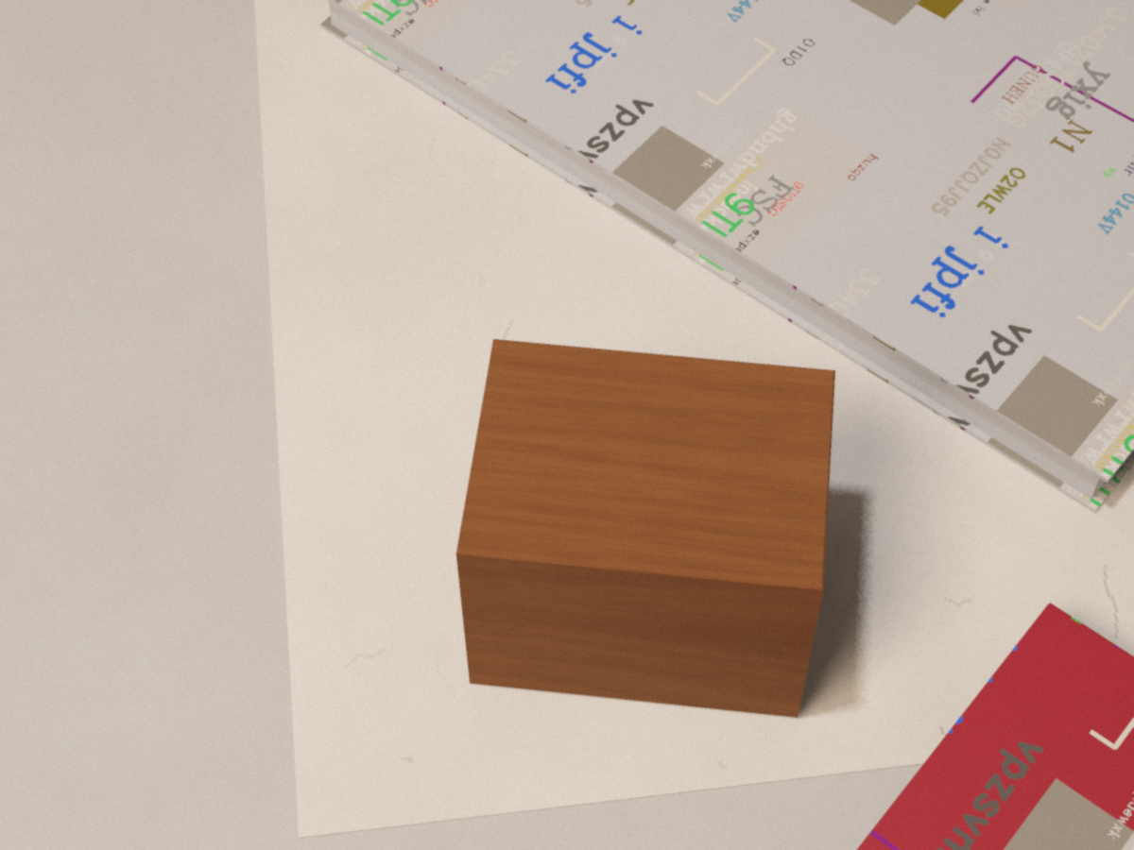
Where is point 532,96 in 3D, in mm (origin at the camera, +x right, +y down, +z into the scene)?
(-7, -67, 412)

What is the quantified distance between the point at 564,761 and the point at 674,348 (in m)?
0.09

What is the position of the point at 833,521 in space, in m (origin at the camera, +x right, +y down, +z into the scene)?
(0.049, 0.018, 0.368)

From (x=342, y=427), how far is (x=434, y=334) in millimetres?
27

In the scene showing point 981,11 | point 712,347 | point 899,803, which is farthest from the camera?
point 981,11

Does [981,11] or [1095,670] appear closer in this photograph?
[1095,670]

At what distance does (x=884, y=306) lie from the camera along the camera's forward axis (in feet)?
1.25

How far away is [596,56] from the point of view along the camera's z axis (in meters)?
0.42

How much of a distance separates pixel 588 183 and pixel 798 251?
49 mm

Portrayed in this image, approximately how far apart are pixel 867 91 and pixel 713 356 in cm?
6.8

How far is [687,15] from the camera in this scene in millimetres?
424

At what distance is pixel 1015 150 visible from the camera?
15.85 inches

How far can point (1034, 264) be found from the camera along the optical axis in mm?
387

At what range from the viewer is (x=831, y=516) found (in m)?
0.37

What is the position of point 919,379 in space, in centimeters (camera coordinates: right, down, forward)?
(6.6, -0.9, 38.0)

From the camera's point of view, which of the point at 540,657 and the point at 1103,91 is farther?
the point at 1103,91

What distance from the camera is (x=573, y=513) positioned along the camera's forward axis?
317mm

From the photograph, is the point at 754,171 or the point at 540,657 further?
the point at 754,171

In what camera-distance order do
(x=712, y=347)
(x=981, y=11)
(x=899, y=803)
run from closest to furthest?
(x=899, y=803) < (x=712, y=347) < (x=981, y=11)

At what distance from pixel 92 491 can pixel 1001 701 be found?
0.17 m

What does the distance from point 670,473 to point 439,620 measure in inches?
2.36

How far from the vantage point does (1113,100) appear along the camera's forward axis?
410 millimetres

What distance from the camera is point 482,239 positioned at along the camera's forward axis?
40.6 cm
